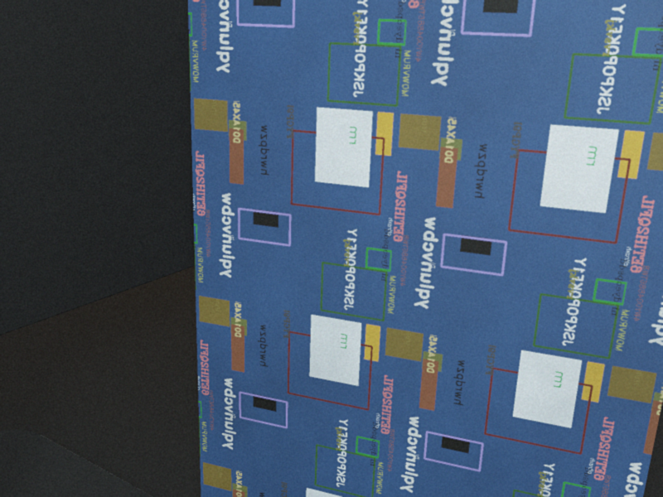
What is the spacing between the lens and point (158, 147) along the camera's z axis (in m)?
0.372

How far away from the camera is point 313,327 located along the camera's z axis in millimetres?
282

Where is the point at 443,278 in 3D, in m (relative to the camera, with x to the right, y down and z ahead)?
(0.041, 0.011, 0.258)

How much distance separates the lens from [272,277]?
28.1 centimetres

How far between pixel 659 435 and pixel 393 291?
295mm

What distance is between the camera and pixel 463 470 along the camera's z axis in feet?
0.911

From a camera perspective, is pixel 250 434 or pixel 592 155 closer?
pixel 592 155

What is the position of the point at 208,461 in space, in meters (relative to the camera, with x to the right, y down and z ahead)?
(-0.056, 0.098, 0.320)

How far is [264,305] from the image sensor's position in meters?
0.286

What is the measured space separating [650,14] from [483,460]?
0.559 ft

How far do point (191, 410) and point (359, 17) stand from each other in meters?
0.315

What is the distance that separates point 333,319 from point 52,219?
14.6 cm

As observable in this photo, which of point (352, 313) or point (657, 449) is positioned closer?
point (352, 313)

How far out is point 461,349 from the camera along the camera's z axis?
0.864ft

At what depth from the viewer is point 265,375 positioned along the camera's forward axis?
29.6 cm

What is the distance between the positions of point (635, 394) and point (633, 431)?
1.5cm

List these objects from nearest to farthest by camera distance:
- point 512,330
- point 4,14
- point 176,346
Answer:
point 512,330 → point 4,14 → point 176,346

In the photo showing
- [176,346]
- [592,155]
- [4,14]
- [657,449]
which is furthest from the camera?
[176,346]

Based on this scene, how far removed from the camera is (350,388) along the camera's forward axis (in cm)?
28.4

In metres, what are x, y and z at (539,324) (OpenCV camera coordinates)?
(0.075, 0.027, 0.251)

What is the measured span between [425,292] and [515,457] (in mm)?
73

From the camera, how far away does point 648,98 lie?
0.219 meters
